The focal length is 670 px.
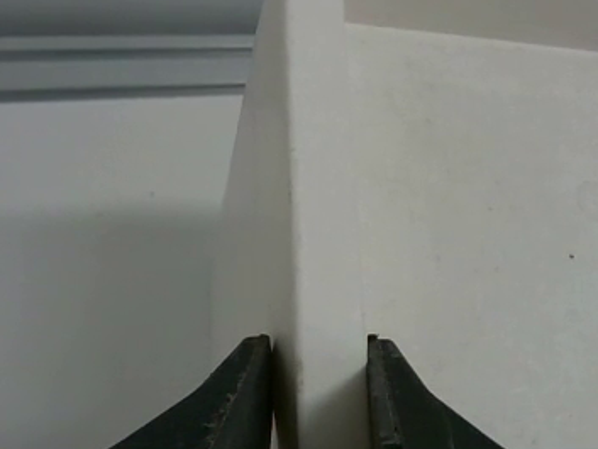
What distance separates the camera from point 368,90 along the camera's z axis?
175 mm

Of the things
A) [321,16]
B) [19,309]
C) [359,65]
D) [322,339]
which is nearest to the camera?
[322,339]

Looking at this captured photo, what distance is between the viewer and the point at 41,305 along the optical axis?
0.348 m

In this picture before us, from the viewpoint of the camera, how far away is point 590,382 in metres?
0.163

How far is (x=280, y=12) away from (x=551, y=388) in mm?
110

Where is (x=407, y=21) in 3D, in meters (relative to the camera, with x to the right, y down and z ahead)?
(0.030, -0.055, 0.182)

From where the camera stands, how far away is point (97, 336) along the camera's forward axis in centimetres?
34.8

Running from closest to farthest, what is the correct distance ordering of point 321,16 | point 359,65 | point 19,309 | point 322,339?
1. point 322,339
2. point 321,16
3. point 359,65
4. point 19,309

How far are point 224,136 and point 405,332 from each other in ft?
0.855

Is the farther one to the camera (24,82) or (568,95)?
(24,82)

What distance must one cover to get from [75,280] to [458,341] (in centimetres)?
25.1

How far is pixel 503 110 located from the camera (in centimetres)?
18.4

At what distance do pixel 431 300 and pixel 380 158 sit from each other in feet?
0.126

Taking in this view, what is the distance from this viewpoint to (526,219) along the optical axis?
174 mm

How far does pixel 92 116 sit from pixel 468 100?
10.18 inches

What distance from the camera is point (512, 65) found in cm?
19.0

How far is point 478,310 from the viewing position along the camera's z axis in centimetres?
16.1

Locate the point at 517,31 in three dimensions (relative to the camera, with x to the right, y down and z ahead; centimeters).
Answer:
(6.3, -5.5, 18.9)

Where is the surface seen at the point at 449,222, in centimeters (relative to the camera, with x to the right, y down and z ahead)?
(3.8, 0.0, 16.7)

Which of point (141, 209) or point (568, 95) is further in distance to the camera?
point (141, 209)

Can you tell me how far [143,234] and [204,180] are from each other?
4.6 cm

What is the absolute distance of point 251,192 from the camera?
0.576 feet

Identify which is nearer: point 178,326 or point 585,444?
point 585,444
